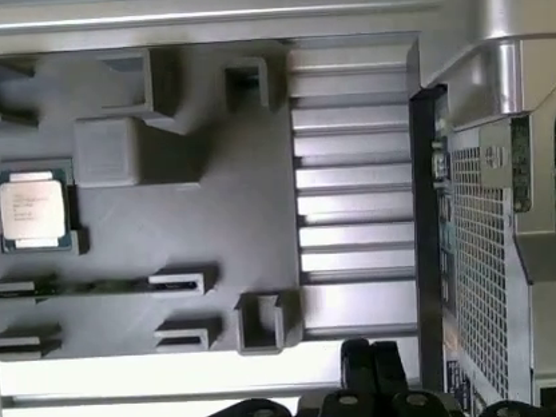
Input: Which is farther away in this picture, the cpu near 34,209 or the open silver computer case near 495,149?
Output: cpu
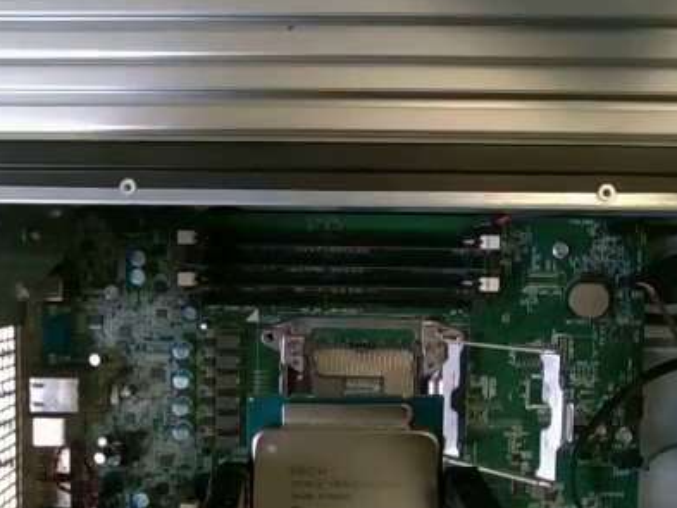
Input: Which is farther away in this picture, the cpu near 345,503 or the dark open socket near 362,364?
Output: dark open socket
